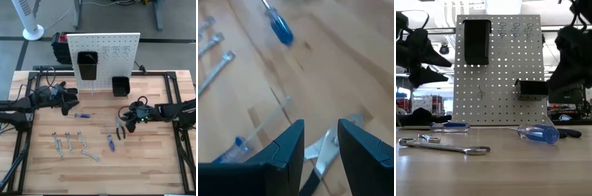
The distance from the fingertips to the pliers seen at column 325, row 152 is 3.8 inches.
